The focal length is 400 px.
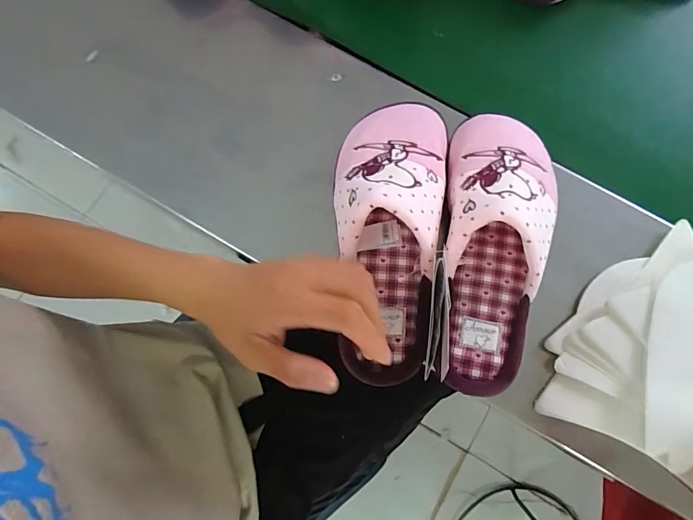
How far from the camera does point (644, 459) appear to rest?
0.31 metres

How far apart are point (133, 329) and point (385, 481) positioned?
2.529 ft

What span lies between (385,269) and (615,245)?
0.23 metres

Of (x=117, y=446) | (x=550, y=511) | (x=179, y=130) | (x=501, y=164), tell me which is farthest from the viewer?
(x=550, y=511)

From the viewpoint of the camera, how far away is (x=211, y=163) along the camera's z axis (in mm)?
415

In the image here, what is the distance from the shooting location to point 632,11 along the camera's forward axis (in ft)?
1.45

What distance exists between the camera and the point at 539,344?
1.146 ft

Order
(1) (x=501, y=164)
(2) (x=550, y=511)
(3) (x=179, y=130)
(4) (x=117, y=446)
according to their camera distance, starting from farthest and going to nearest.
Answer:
(2) (x=550, y=511), (3) (x=179, y=130), (4) (x=117, y=446), (1) (x=501, y=164)

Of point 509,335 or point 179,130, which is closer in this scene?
point 509,335

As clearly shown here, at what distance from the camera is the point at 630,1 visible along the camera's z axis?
0.44 meters

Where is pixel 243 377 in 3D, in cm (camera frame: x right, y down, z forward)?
(-12.2, 14.1, 49.9)

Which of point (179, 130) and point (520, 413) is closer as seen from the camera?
point (520, 413)

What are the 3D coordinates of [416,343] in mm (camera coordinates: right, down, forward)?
(61, 71, 334)

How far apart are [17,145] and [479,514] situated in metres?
1.09

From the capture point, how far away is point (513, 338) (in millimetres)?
326

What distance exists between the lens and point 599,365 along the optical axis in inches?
12.78

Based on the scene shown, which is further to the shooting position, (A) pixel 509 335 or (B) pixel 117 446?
(B) pixel 117 446

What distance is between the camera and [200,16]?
451 millimetres

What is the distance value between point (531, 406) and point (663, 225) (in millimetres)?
221

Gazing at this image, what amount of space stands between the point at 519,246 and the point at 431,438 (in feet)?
2.55

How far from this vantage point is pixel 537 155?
0.34 m

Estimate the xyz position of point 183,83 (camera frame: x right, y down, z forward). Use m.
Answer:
(-0.163, -0.179, 0.426)

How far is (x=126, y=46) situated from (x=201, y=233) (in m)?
0.22
